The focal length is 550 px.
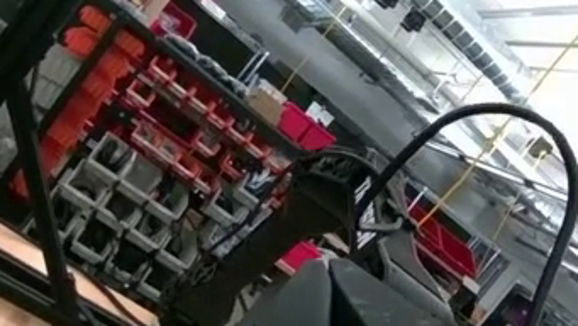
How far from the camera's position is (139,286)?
2282 mm

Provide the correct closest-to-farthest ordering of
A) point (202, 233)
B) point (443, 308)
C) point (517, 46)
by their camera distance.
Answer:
point (443, 308)
point (202, 233)
point (517, 46)

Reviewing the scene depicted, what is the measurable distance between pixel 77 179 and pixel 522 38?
403.9cm

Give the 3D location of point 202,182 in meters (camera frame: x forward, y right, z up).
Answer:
(2.349, -0.375, -0.085)

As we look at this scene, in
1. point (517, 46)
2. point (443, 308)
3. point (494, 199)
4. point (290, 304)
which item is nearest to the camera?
point (290, 304)

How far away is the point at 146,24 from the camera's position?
250.5cm

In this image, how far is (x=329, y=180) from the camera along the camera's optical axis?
0.55m

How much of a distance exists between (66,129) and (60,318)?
2027 millimetres

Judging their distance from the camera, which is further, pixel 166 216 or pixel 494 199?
pixel 494 199

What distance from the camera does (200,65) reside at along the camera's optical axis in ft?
7.80

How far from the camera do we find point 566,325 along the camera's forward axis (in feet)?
17.01

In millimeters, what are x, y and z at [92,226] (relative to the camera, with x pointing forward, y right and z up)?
(2243, -822, -266)

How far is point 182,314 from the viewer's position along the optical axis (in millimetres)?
722

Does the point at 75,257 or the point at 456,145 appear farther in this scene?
the point at 456,145

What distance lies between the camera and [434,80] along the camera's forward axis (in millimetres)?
5260

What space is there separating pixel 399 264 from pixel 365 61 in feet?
16.48

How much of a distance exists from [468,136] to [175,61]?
3838 mm

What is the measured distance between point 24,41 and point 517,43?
16.422ft

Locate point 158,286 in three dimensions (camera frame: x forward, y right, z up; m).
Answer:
(2.330, -0.567, -0.532)

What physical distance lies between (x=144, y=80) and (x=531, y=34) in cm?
363.4

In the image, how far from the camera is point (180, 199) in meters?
2.35

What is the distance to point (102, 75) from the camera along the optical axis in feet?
8.24
